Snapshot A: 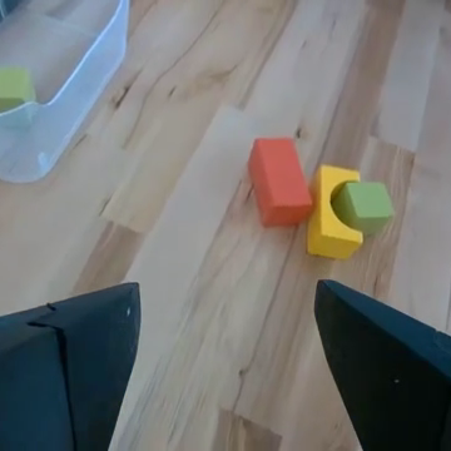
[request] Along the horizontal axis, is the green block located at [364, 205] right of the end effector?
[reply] Yes.
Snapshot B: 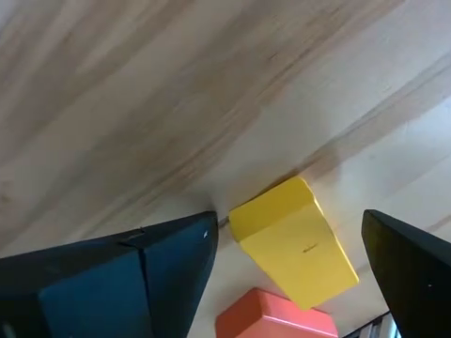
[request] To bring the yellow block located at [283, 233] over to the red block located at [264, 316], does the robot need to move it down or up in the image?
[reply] Down.
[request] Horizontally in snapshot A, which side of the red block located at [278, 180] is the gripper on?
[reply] Left.
